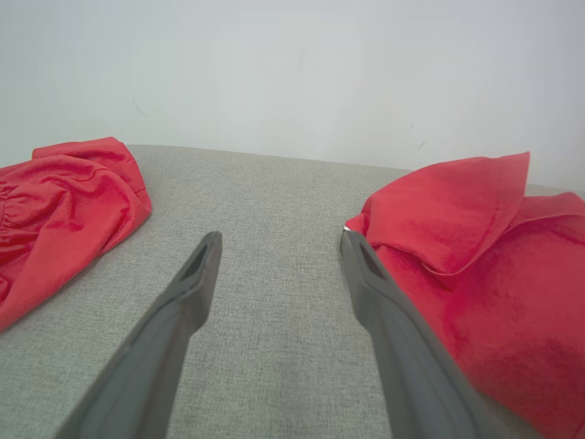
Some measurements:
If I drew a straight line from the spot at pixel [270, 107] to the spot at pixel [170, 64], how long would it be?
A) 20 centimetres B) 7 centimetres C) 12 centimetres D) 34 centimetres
A
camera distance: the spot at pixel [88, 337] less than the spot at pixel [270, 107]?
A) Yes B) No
A
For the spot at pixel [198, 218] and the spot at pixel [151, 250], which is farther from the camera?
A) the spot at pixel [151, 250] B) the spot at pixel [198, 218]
B
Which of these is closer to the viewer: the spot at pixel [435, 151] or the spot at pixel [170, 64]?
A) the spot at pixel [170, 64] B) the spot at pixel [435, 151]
A
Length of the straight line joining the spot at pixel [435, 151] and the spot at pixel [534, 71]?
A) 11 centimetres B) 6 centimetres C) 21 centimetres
C
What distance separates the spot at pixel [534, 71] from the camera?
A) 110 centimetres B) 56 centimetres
B
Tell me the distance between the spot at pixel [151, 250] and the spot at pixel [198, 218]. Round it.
6 centimetres.
